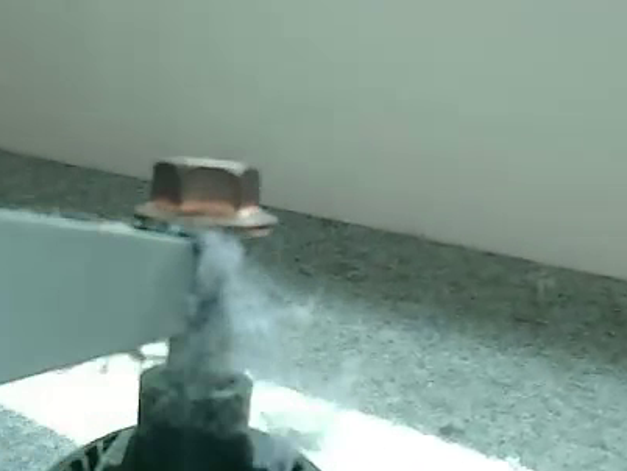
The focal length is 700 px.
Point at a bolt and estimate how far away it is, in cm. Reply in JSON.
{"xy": [203, 192], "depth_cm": 10.9}
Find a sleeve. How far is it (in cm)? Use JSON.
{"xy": [184, 412], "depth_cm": 10.9}
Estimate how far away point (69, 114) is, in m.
0.59
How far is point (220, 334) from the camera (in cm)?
11.0
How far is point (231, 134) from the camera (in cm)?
51.2
